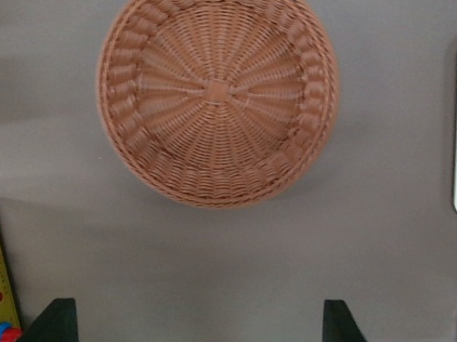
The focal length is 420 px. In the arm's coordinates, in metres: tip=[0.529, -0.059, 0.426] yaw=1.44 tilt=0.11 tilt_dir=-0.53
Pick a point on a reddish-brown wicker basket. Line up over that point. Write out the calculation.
Reddish-brown wicker basket: pixel (218, 73)
Where the gripper would land: (236, 128)
Error right in the image ≈ -0.023 m
Error up in the image ≈ 0.073 m
Image right, in the arm's axes = (cos(yaw), sin(yaw)) = (cos(1.44), sin(1.44)) = (0.130, 0.991)
Image up, in the arm's axes = (-sin(yaw), cos(yaw)) = (-0.991, 0.130)
Move = error right * image right + error up * image up = -0.023 * (0.130, 0.991) + 0.073 * (-0.991, 0.130) = (-0.075, -0.013) m
New position = tip + move = (0.529, -0.059) + (-0.075, -0.013) = (0.454, -0.072) m
Distance to move = sqrt((-0.075)^2 + (-0.013)^2) = 0.076 m
Already lined up (within 0.02 m)? 0.076 >= 0.02, so no
